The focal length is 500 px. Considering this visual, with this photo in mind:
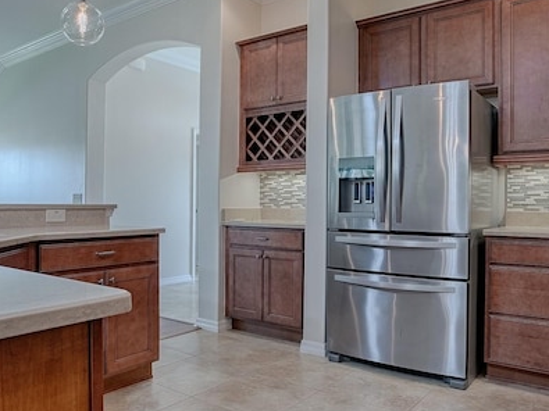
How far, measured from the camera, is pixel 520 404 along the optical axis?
2.51 m

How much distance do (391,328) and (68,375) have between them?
2.46 metres

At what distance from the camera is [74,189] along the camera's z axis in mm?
5685

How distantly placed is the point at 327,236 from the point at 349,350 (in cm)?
77

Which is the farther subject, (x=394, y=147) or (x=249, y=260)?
(x=249, y=260)

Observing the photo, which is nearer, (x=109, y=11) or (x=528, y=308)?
(x=528, y=308)

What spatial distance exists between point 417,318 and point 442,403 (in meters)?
0.53

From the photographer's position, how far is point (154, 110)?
6.58 meters

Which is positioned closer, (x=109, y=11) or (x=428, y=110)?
(x=428, y=110)

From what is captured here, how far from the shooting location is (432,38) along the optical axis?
136 inches

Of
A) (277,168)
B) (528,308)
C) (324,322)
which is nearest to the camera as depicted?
(528,308)

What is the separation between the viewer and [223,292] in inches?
163

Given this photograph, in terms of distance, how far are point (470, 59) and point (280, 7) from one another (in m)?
1.93

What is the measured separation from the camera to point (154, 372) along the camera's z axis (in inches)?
119

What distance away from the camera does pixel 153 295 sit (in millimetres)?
2886

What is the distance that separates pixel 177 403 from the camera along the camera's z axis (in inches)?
100

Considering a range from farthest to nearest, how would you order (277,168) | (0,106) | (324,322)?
(0,106), (277,168), (324,322)

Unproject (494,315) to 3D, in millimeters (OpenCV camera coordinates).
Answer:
(1270, 641, 2841)

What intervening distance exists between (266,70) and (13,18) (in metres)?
3.10

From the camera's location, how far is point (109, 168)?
5.98m

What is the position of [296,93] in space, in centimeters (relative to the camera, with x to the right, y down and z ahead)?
(17, -86, 400)

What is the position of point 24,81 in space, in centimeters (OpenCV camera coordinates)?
(-313, -154, 655)

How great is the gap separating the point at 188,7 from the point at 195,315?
2.75 m
